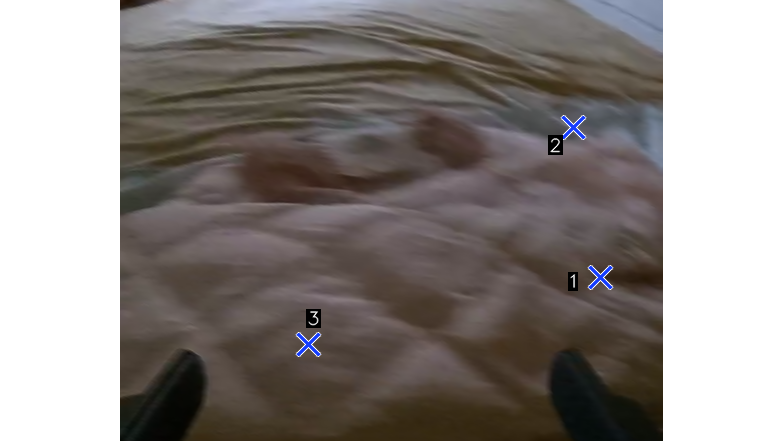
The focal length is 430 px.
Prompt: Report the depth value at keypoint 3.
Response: ~195 millimeters

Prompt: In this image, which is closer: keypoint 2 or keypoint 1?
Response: Keypoint 1

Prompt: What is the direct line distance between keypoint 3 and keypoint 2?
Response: ~441 millimeters

